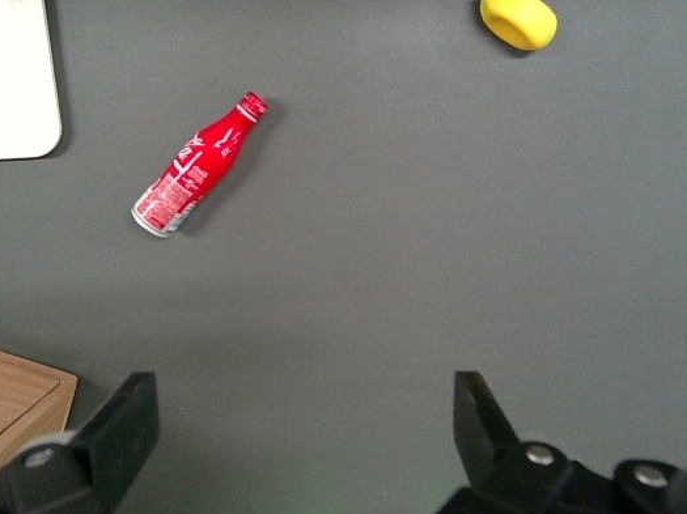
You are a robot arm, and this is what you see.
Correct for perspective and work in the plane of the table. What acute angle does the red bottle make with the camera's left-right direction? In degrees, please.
47

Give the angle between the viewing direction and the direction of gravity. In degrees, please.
14

